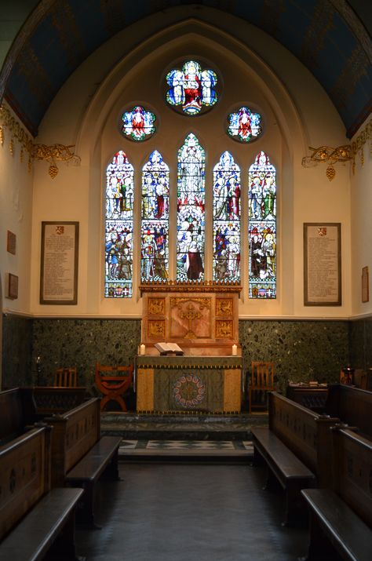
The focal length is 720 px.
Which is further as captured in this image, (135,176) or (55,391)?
(135,176)

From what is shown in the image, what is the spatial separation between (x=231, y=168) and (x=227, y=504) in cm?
989

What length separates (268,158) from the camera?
1566cm

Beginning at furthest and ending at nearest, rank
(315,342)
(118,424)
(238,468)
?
(315,342) → (118,424) → (238,468)

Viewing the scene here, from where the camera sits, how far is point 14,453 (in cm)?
445

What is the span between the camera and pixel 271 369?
46.3 feet

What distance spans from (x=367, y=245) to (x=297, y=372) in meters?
2.93

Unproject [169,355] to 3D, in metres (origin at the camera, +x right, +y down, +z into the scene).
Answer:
(-0.30, 1.32, 12.69)

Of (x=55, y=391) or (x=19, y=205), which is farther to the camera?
(x=19, y=205)

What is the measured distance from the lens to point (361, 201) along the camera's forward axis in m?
14.0

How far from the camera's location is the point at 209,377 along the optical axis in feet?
41.5

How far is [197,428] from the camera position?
11.3m

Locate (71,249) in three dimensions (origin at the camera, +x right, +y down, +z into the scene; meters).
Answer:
(-2.37, -0.63, 14.89)

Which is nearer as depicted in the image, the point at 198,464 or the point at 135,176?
the point at 198,464

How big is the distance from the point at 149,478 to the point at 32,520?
389cm

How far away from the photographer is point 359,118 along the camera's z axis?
13961 mm

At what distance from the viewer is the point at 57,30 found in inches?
530

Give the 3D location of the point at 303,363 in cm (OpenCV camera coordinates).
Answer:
(237, 168, 1457)

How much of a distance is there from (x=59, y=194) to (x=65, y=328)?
277 centimetres

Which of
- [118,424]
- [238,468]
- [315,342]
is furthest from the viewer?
[315,342]

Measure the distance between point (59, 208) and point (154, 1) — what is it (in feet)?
15.2

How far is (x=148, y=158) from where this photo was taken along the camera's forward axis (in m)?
15.7

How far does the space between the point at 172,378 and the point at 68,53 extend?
270 inches
